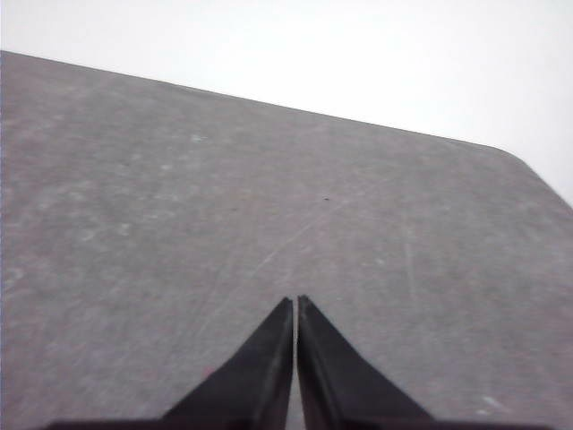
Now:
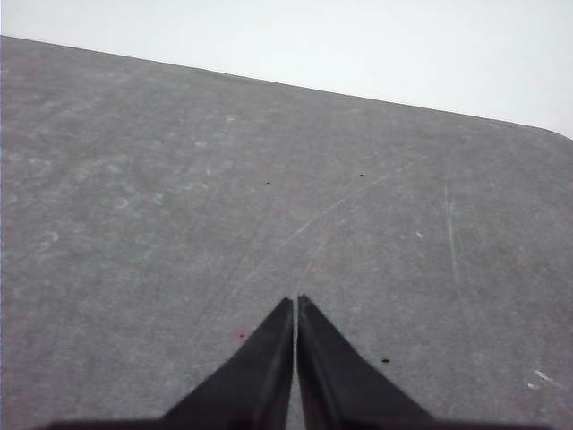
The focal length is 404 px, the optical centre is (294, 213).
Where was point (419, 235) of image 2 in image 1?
[379, 262]
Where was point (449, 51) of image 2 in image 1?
[409, 74]
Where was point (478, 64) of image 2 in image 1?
[435, 87]
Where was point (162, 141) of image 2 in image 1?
[127, 165]
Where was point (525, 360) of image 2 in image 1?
[475, 386]
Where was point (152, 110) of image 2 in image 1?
[116, 129]
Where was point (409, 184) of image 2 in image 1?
[371, 209]
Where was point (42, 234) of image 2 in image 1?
[6, 271]
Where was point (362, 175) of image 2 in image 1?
[326, 199]
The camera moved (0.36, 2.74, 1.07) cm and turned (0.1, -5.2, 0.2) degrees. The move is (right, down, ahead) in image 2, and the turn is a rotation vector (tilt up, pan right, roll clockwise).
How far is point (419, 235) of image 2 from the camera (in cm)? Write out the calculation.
In image 1: (379, 262)
Lens distortion: small
With the camera's turn undone = (379, 262) rotated by (-0.1, 5.2, -0.2) degrees = (418, 264)
Parallax in y = 264 - 235 = 29 px
Pixels from centre = 264 - 213 = 51 px
Depth = (focal length × move down - pixels from centre × move ahead) / parallax = (404 × 2.74 - 51 × 1.07) / 29 = (1106.96 - 54.57) / 29 = 1052.39 / 29 = 36.3 cm
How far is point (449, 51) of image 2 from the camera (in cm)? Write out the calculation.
In image 1: (409, 74)
Lens distortion: small
With the camera's turn undone = (409, 74) rotated by (-0.1, 5.2, -0.2) degrees = (449, 70)
Parallax in y = 70 - 51 = 19 px
Pixels from centre = 70 - 213 = -143 px
Depth = (focal length × move down - pixels from centre × move ahead) / parallax = (404 × 2.74 - (-143) × 1.07) / 19 = (1106.96 - (-153.01)) / 19 = 1259.97 / 19 = 66.3 cm
